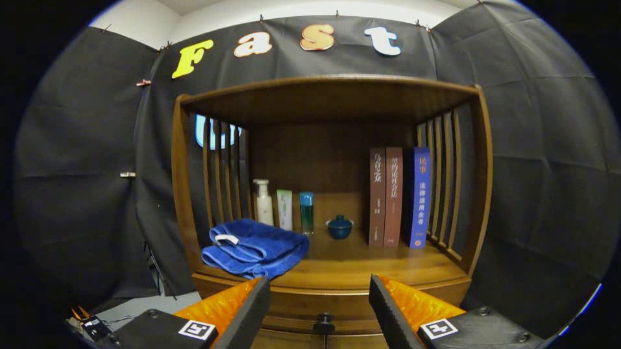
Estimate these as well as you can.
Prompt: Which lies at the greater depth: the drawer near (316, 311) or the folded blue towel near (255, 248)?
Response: The folded blue towel

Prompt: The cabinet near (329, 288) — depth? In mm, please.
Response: 306 mm

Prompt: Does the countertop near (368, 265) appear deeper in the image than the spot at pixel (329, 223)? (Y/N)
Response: N

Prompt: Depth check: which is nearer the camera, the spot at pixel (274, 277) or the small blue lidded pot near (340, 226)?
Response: The spot at pixel (274, 277)

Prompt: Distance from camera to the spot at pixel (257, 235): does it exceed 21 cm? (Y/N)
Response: Y

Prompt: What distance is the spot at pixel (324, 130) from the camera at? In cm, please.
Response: 65.4 cm

